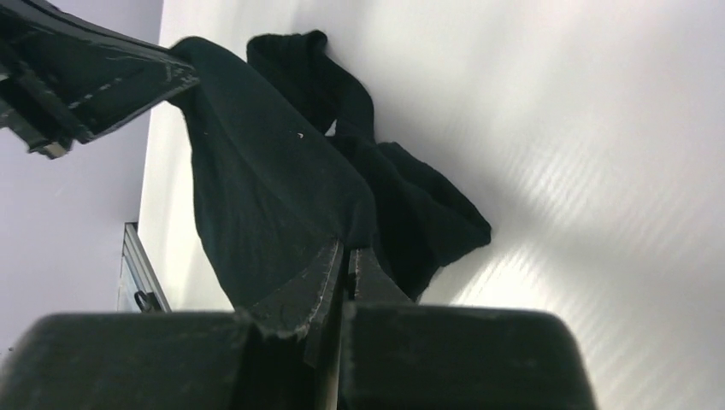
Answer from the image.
(1) depth from camera for the spot at pixel (426, 84)
I need it in cm. Just the number.
Solution: 21.4
(2) How far is the spot at pixel (625, 173) from where the picture was taken, in cm? Just the number.
Solution: 14.6
(3) how far away is the spot at pixel (607, 114) from the camera in this shot
I need it in cm. Just the number.
Solution: 15.0
(4) the camera and the spot at pixel (598, 185) more than 23 cm apart?
Solution: No
(5) What distance is there between the spot at pixel (598, 185) and the spot at pixel (480, 26), in cm? Just the number.
Solution: 10.0
